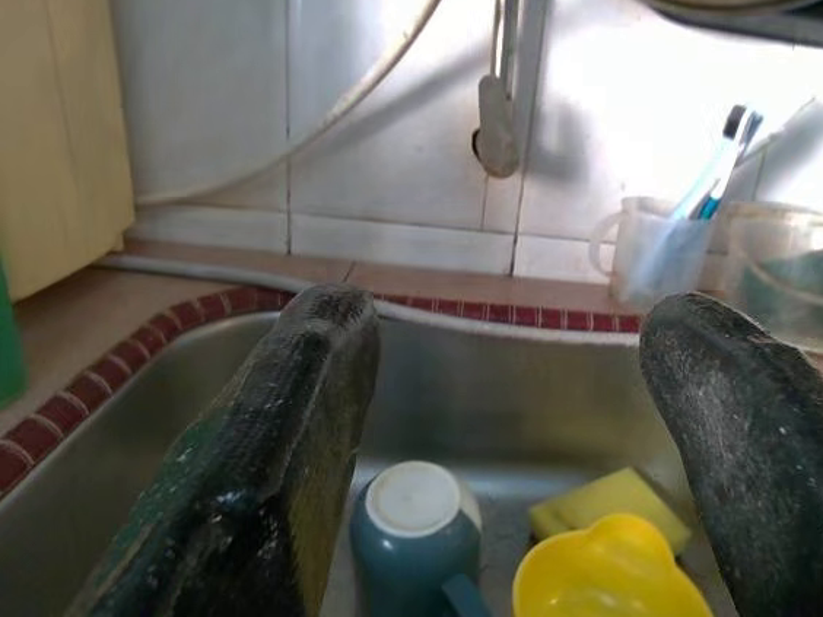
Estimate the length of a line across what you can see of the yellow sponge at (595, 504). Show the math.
Actual size ≈ 9.5 cm
Opposite edges: (544, 500), (673, 511)
Size in pixels = √((673 - 544)² + (511 - 500)²) = 129 px
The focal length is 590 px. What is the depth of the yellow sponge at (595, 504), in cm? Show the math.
Depth = focal length × actual size / size in pixels = 590 × 9.5 / 129 = 43.4 cm
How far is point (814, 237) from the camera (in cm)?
37.9
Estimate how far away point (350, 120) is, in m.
0.467
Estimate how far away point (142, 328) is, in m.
0.362
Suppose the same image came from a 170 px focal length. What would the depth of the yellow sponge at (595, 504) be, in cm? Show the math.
Depth = focal length × actual size / size in pixels = 170 × 9.5 / 129 = 12.5 cm
